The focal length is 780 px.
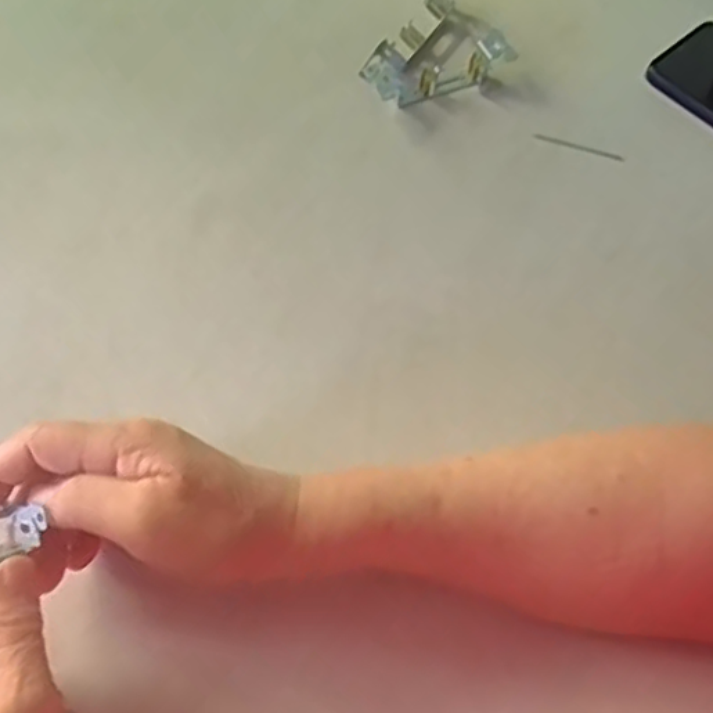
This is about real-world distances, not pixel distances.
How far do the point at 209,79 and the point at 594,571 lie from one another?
0.423 meters

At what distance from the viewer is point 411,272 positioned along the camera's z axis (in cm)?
49.4

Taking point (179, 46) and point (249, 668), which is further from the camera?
point (179, 46)

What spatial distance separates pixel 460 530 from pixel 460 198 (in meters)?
0.257

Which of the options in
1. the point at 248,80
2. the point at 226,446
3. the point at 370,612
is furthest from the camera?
the point at 248,80

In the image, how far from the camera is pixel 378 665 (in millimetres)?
380

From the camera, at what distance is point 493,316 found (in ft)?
1.595

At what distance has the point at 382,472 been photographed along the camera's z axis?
360 mm

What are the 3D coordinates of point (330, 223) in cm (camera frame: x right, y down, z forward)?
(-1.7, -8.6, 51.1)

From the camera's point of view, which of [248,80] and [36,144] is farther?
[248,80]

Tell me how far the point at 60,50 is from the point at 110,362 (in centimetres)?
25.9

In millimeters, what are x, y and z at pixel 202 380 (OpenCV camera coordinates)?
(-90, 14, 455)

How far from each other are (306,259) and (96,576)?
226 mm

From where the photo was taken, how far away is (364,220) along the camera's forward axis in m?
0.514

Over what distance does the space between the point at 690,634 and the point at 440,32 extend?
448 mm

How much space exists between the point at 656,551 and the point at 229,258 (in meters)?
0.293

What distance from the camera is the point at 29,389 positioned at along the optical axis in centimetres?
44.6

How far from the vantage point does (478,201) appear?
525 millimetres

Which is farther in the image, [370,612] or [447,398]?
[447,398]

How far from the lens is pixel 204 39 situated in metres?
0.589

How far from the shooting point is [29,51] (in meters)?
0.566

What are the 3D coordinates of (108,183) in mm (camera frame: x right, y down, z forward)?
(-162, -113, 508)

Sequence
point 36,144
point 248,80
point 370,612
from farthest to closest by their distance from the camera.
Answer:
point 248,80
point 36,144
point 370,612
